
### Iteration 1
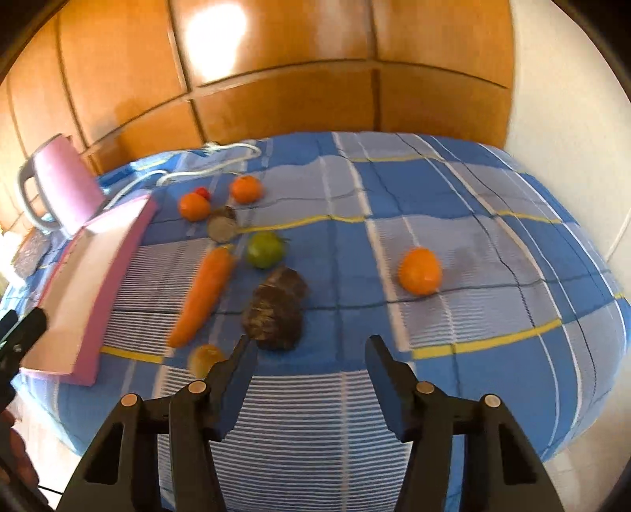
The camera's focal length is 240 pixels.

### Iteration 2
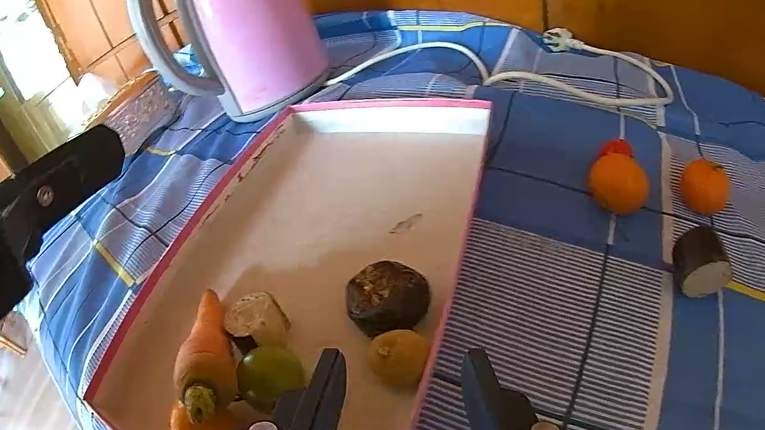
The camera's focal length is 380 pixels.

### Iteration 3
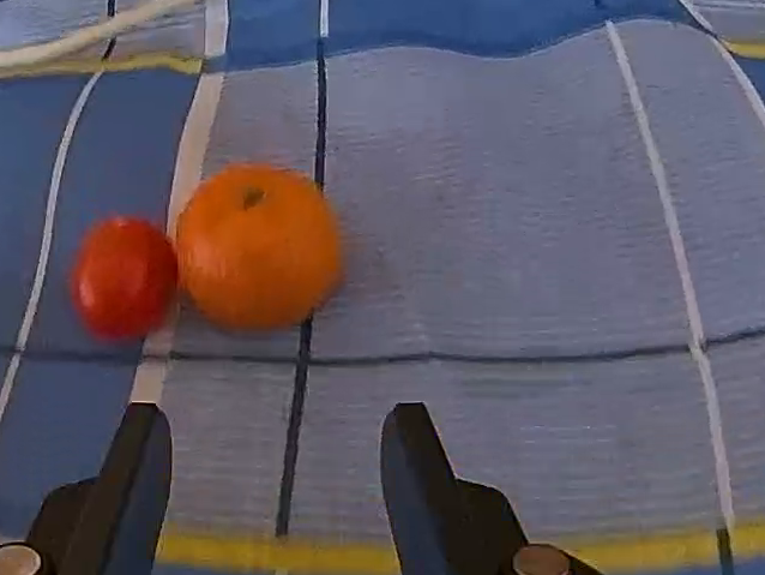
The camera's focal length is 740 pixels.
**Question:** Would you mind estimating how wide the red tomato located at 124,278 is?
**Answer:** 26 mm


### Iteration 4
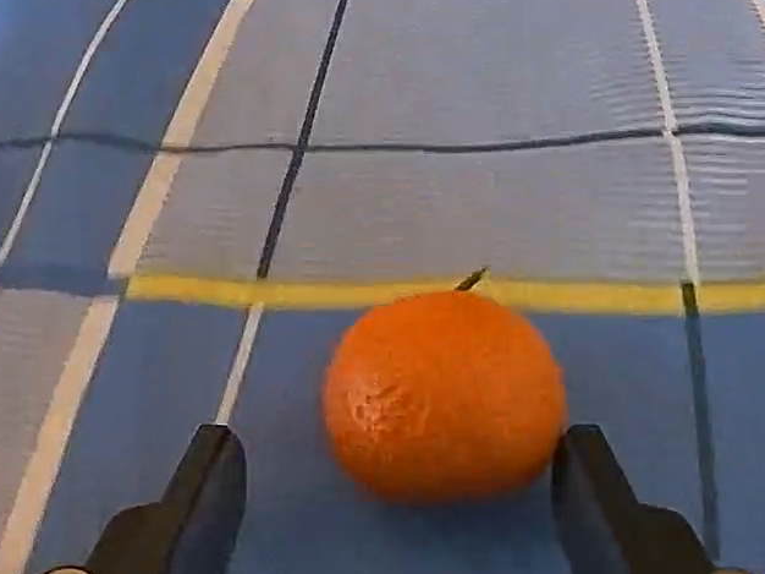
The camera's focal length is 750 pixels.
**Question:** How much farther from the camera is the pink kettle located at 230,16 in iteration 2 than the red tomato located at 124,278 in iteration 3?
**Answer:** 127 mm

